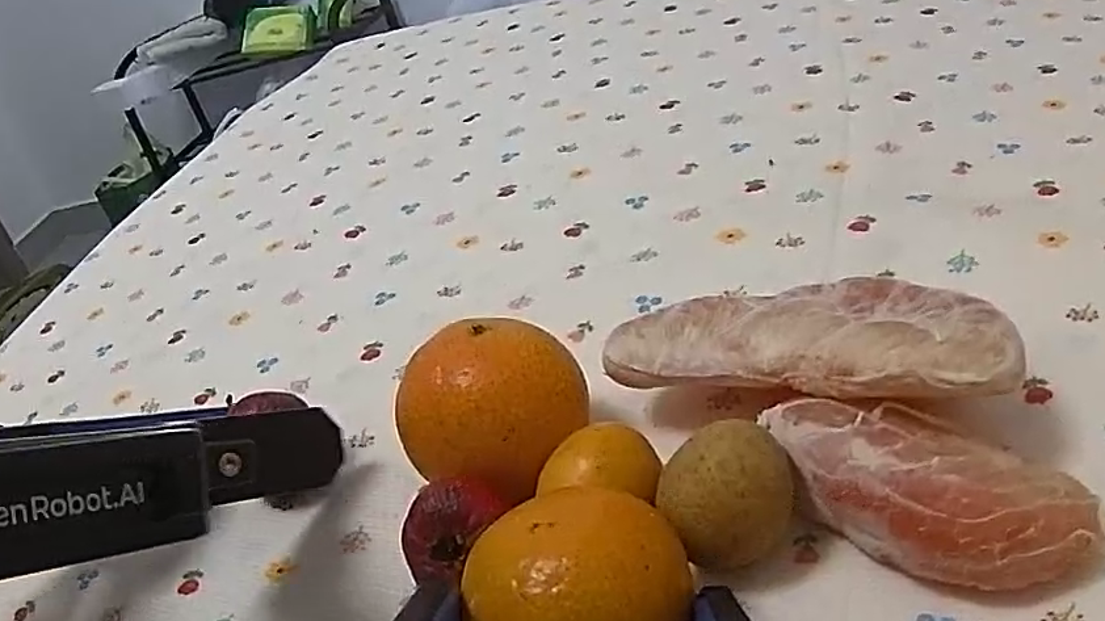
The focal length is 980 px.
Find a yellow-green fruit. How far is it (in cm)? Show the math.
Pixel: (723, 495)
Endpoints: (691, 436), (769, 553)
Size in the image = √((769 - 691)² + (553 - 436)²) = 141 px
True size ≈ 2.6 cm
Distance = focal length × true size / size in the image = 980 × 2.6 / 141 = 18.1 cm
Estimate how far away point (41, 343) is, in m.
0.36
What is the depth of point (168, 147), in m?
2.07
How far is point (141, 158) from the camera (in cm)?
212.5
